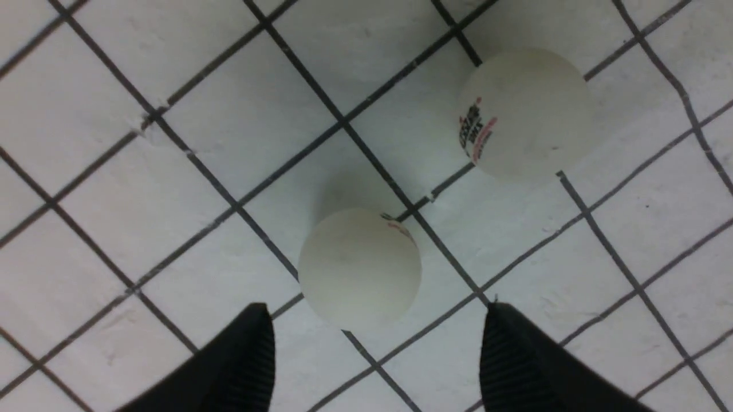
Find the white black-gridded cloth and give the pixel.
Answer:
[114,143]

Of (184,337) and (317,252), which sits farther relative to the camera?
(184,337)

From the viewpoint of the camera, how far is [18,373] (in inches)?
7.38

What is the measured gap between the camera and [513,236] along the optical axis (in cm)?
18.5

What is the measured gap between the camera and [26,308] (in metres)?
0.18

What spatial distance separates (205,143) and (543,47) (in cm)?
11.6

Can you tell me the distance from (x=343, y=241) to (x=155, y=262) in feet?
0.24

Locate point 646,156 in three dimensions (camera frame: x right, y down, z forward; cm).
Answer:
(9.7, -2.0, 18.2)

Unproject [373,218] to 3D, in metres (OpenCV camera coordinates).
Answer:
(0.001, 0.002, 0.155)

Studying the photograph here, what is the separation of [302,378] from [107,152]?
0.344 ft

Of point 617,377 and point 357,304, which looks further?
point 617,377

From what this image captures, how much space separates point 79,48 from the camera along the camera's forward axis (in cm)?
16.4

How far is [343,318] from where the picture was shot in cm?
15.9

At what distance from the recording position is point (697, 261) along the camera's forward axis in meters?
0.19

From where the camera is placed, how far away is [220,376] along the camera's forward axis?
83mm

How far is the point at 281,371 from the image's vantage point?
0.19 meters

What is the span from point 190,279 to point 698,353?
0.19 m

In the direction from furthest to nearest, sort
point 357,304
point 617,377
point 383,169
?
1. point 617,377
2. point 383,169
3. point 357,304
